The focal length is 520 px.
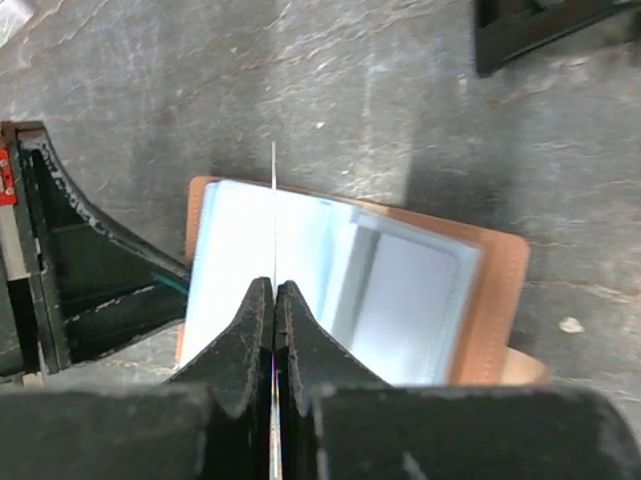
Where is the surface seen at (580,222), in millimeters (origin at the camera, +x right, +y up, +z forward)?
(100, 7, 207)

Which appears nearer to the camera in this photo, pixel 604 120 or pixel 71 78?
pixel 604 120

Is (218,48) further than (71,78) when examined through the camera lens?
No

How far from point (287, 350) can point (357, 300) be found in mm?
143

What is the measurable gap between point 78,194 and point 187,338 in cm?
9.3

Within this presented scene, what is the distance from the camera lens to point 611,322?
0.205 metres

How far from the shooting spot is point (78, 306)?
21.8 cm

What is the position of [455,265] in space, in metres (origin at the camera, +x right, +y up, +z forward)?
(0.056, -0.011, 0.222)

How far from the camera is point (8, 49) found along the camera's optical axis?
329 millimetres

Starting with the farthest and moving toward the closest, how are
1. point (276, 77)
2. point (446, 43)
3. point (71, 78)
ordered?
point (71, 78) > point (276, 77) > point (446, 43)

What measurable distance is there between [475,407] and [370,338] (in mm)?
202

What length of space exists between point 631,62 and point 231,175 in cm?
17.7

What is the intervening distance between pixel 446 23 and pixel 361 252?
4.10 inches

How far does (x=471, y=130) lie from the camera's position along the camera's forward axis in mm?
220

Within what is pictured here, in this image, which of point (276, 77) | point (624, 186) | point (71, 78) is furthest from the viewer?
point (71, 78)

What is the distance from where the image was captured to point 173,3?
10.80 inches

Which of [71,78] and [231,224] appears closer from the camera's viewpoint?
[231,224]

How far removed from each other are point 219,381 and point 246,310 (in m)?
0.038

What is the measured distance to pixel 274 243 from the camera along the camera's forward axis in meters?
0.244

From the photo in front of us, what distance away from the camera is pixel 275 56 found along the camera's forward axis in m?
0.253

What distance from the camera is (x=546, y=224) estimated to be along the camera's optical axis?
0.212m

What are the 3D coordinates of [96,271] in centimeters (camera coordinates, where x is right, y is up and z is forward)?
(-9.8, -1.4, 22.1)

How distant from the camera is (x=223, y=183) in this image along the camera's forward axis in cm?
24.0
